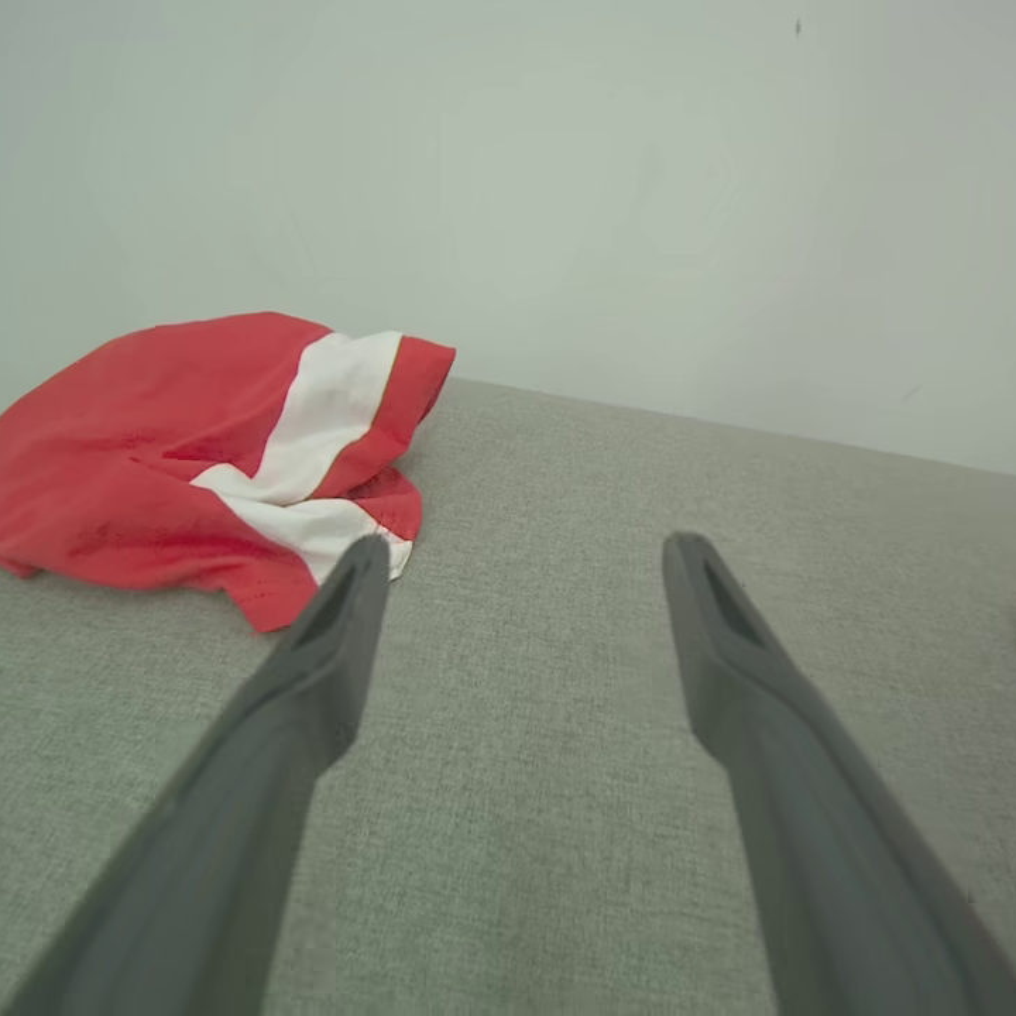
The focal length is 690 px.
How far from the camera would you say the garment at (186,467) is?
About 251 mm from the camera.
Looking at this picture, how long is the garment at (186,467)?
192 mm end to end.
